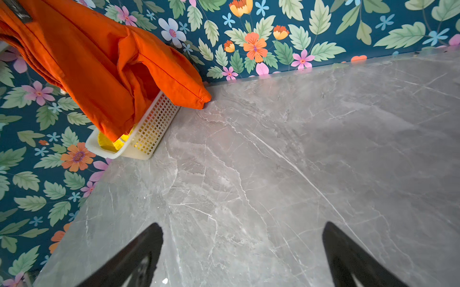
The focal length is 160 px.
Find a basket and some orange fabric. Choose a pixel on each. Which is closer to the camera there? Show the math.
Basket: pixel (139, 146), depth: about 47.9 cm
Orange fabric: pixel (107, 61), depth: about 37.9 cm
Comparison: 37.9 < 47.9
Closer to the camera: orange fabric
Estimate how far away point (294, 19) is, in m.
0.376
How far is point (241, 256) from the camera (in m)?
0.283
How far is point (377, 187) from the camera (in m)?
0.250
